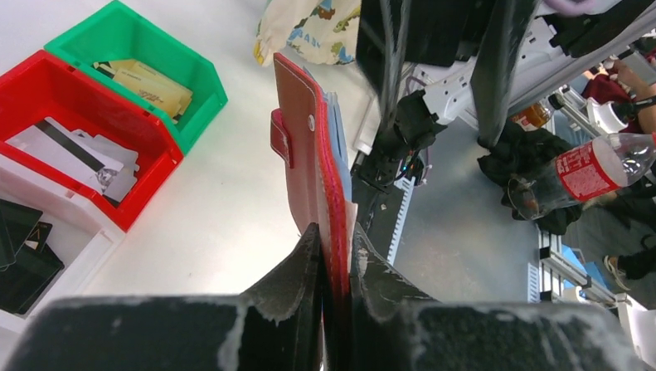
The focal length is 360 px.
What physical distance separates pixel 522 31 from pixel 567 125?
134.0 centimetres

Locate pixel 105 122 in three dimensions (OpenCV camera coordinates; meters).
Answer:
(-0.273, -0.078, 0.446)

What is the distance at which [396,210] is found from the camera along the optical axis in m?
0.66

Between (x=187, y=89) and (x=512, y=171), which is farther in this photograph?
(x=512, y=171)

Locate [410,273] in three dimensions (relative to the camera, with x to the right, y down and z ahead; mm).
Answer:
(142, 150, 611)

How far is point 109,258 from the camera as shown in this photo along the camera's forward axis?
41.2 cm

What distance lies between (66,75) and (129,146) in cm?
10.2

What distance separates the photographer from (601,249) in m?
2.78

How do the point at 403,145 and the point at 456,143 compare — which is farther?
the point at 456,143

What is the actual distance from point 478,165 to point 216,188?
2.027 feet

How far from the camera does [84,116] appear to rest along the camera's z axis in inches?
17.70

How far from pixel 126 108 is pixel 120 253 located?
0.17 metres

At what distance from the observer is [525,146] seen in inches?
33.15

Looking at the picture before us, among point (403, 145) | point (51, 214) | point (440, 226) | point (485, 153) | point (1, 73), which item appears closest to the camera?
point (51, 214)

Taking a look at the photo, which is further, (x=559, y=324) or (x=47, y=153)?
(x=47, y=153)

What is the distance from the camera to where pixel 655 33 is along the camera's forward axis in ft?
2.60

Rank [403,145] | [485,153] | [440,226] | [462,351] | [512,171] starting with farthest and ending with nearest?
[485,153] → [512,171] → [440,226] → [403,145] → [462,351]

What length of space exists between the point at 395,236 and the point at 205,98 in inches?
15.02

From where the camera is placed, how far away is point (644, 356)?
77.3 centimetres

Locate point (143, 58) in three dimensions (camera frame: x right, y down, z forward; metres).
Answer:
(-0.262, -0.180, 0.513)

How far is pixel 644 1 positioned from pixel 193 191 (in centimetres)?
57.9

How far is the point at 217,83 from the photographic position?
1.677ft

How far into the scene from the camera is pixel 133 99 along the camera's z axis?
1.375ft
